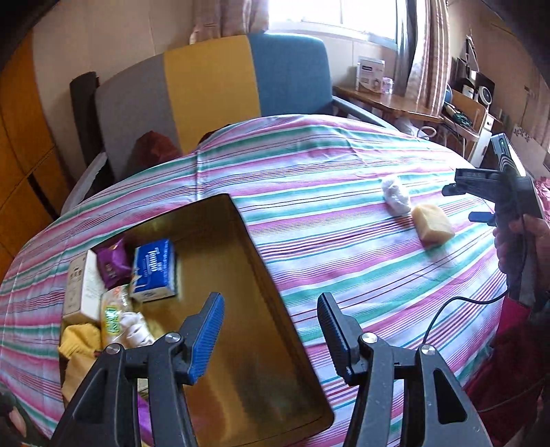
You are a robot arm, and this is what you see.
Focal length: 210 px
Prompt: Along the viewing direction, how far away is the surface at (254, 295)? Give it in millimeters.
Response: approximately 233mm

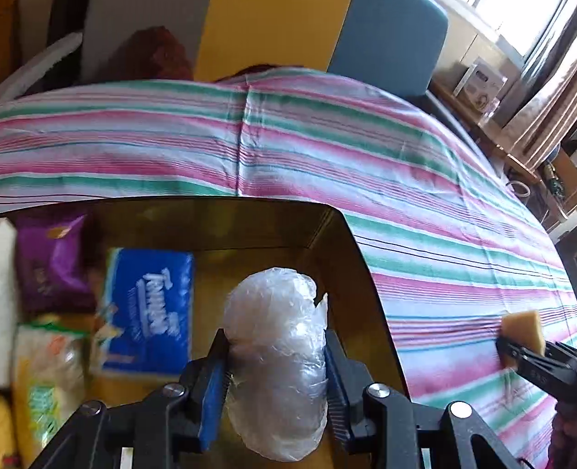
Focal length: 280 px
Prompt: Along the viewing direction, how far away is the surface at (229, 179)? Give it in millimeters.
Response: approximately 256mm

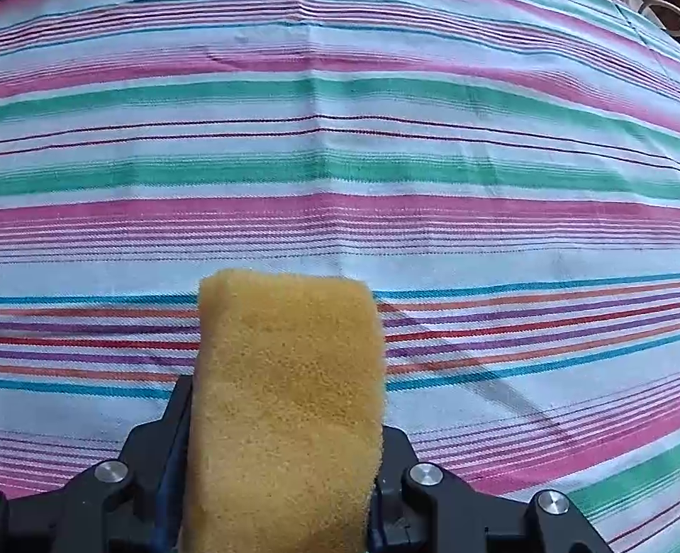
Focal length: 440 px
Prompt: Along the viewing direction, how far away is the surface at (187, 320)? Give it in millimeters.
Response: approximately 131mm

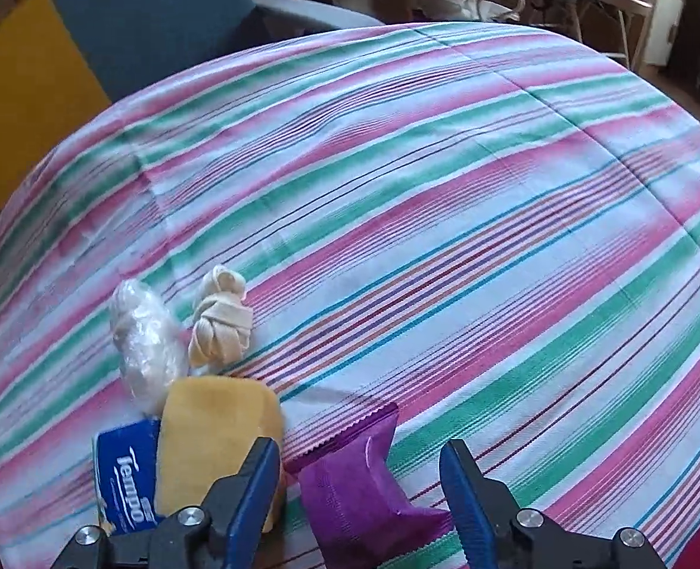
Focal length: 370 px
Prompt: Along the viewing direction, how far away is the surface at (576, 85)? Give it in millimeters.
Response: approximately 283mm

